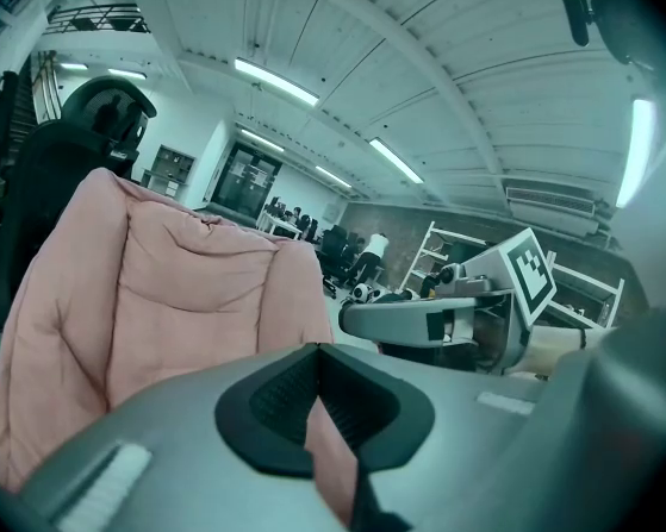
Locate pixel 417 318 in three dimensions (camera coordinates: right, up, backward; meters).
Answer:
(0.060, -0.037, -0.120)

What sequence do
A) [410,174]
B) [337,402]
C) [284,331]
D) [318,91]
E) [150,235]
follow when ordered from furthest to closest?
[410,174]
[318,91]
[284,331]
[150,235]
[337,402]

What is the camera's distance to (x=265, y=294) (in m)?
0.477

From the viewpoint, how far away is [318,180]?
4933 mm

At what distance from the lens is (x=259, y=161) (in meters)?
4.414

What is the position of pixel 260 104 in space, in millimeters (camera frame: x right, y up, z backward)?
(-1444, 3385, -2740)

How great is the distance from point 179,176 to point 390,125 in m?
4.200

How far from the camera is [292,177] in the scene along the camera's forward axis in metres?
4.762

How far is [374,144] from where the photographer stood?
2540 mm

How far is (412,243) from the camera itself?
13.459ft

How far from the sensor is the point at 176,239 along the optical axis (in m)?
0.308

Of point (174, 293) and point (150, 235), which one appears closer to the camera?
point (150, 235)

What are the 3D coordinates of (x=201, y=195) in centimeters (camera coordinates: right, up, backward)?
(-345.1, 186.2, -384.0)

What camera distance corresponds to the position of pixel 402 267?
4.107 m

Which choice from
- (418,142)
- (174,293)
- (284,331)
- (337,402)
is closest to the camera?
(337,402)

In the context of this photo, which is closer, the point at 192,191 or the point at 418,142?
the point at 418,142

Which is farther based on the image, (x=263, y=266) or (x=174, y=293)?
(x=263, y=266)

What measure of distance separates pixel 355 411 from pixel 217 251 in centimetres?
42.5

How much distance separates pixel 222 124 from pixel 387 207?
4833mm

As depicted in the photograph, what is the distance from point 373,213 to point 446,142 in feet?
10.675

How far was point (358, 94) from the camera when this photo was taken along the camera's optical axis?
1948 millimetres

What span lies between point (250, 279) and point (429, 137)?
3.184 m

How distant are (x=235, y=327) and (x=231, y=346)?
49 millimetres
